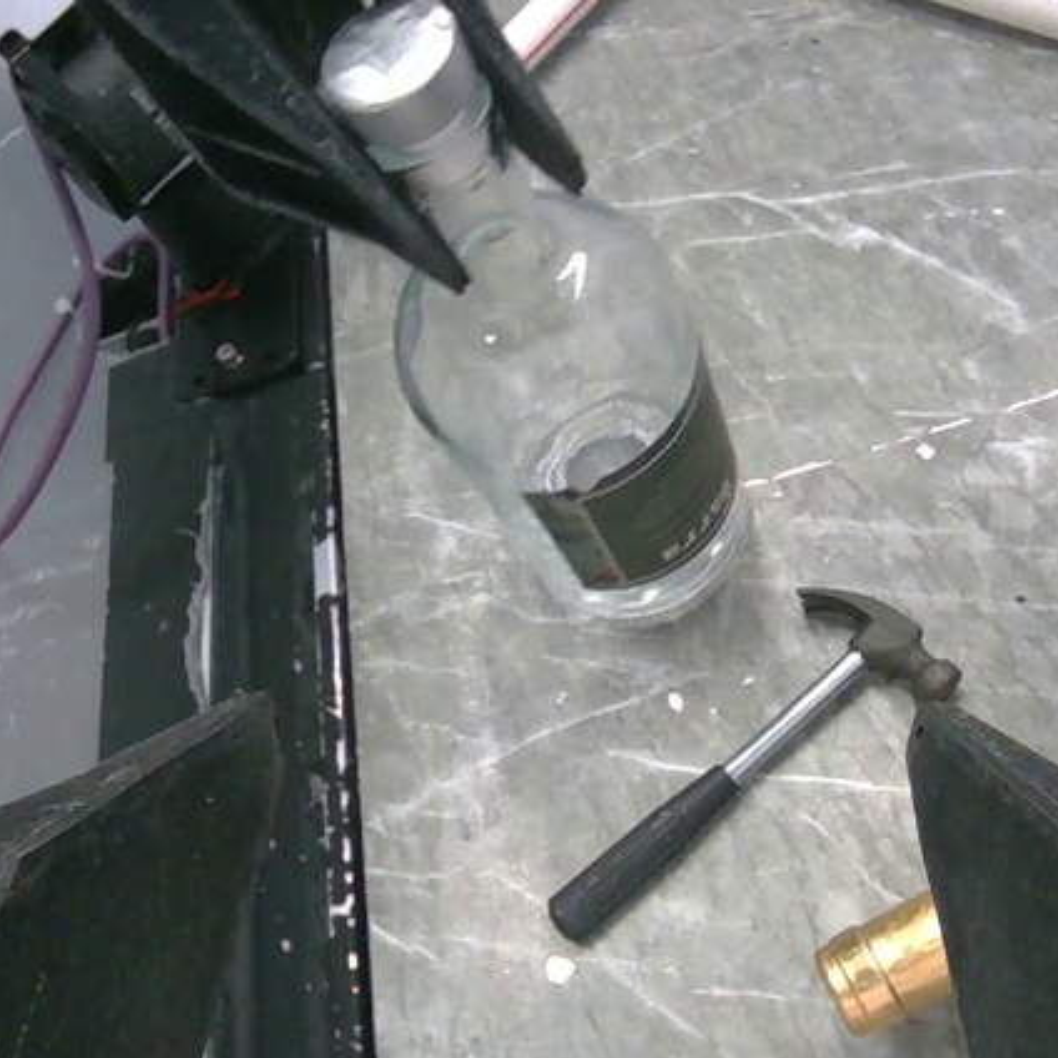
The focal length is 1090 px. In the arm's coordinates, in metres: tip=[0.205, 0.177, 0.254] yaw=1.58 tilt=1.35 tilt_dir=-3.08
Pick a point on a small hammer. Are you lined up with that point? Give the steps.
Small hammer: at (749, 762)
Where the gripper would land if lowered straight down: (804, 979)
Offset right in the image ≈ -0.012 m
Offset up in the image ≈ 0.074 m
Image right, in the arm's axes = (cos(yaw), sin(yaw)) = (cos(1.58), sin(1.58)) = (-0.009, 1.000)
Image up, in the arm's axes = (-sin(yaw), cos(yaw)) = (-1.000, -0.009)
Move = offset right * image right + offset up * image up = -0.012 * (-0.009, 1.000) + 0.074 * (-1.000, -0.009) = (-0.074, -0.013) m
Goal = tip + move = (0.205, 0.177) + (-0.074, -0.013) = (0.131, 0.164) m
Length of the move = sqrt((-0.074)^2 + (-0.013)^2) = 0.075 m
Lined up (within 0.02 m)? 0.075 >= 0.02, so no
